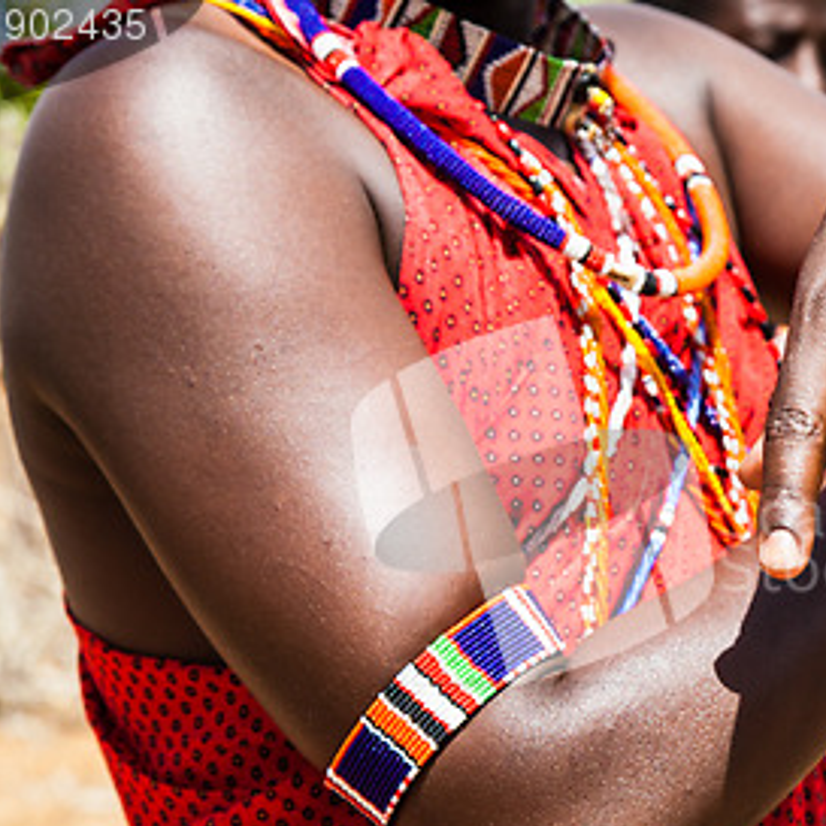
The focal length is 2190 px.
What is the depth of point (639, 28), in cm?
110.9
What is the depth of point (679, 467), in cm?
93.6
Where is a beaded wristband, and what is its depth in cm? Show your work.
Pixel: (437, 700)
Opposite edges: (343, 797), (537, 603)
Apparent size = √((537 − 343)² + (797 − 603)²) = 274 px
Physical size ≈ 9.5 cm
Distance = focal length × physical size ÷ apparent size = 2190 × 9.5 ÷ 274 = 75.9 cm
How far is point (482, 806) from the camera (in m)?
0.76
